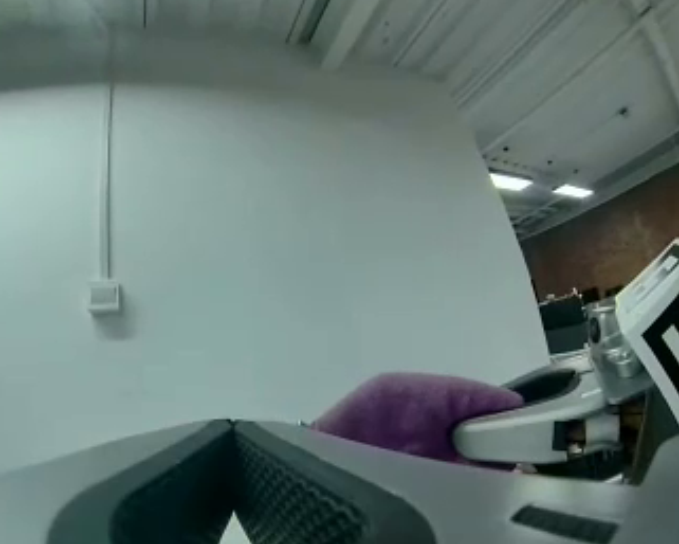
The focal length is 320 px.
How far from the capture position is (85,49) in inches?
34.26

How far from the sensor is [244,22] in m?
1.235

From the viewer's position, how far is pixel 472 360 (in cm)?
132.5

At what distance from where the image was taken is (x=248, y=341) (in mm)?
890

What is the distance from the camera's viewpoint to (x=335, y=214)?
46.77 inches

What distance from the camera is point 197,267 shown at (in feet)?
2.862

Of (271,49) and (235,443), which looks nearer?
(235,443)

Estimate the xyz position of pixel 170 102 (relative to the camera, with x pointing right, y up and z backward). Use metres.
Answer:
(-0.603, 0.654, -0.992)

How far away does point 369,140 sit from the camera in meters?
1.430

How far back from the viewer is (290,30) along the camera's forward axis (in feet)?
4.490

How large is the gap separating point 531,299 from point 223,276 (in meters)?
1.581

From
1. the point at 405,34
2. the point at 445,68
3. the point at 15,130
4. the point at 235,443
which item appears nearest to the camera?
the point at 235,443

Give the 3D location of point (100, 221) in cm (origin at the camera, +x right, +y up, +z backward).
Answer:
(-69.3, 15.3, -75.4)

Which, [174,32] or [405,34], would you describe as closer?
[174,32]

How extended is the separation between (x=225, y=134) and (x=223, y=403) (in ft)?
3.043

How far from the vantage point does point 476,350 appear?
135.4 centimetres

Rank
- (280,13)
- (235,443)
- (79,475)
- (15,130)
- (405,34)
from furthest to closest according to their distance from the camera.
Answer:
(405,34) → (280,13) → (15,130) → (235,443) → (79,475)

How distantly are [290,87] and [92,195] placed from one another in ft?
3.236

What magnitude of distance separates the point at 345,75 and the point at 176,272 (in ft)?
4.474

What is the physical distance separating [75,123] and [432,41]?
6.333ft

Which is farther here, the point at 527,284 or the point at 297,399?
the point at 527,284

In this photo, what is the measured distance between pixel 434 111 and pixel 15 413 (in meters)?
2.339

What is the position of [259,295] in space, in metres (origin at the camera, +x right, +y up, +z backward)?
(-0.240, -0.072, -0.948)
